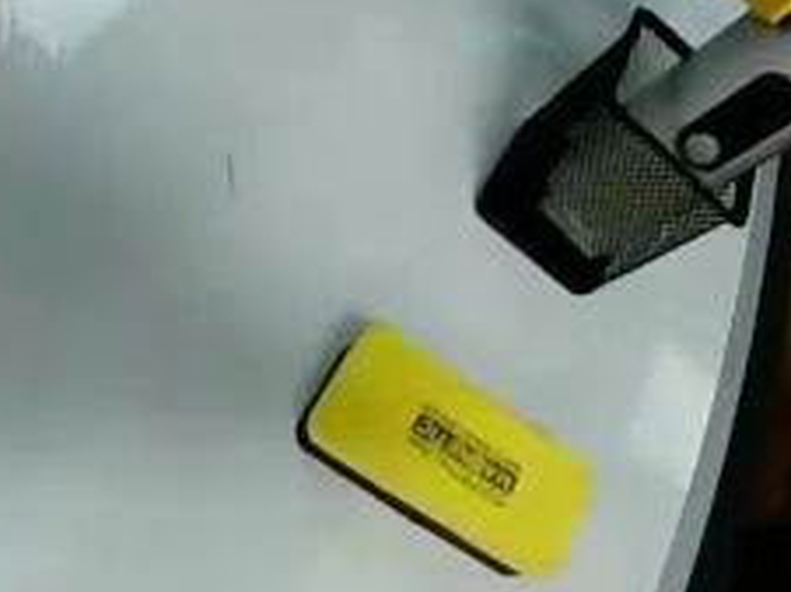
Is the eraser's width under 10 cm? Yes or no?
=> Yes.
